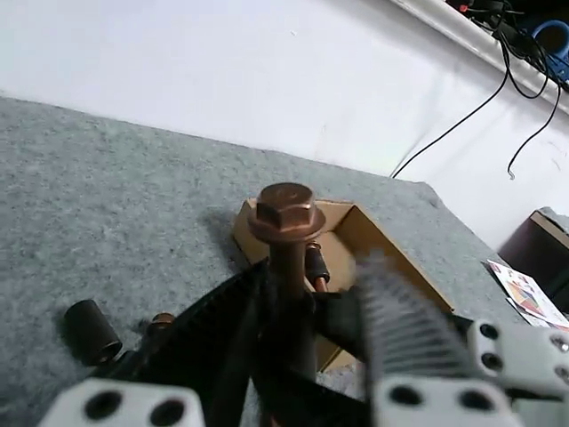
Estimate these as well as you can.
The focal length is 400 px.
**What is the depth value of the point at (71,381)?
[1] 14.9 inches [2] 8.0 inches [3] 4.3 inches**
[2] 8.0 inches

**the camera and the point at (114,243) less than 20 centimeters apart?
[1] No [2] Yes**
[1] No

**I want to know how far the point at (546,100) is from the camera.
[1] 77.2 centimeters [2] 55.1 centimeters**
[1] 77.2 centimeters

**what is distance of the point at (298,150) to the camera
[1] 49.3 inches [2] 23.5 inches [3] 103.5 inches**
[2] 23.5 inches

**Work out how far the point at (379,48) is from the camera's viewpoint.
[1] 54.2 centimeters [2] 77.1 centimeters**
[1] 54.2 centimeters

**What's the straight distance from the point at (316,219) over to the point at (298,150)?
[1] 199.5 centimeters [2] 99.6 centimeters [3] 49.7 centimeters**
[3] 49.7 centimeters

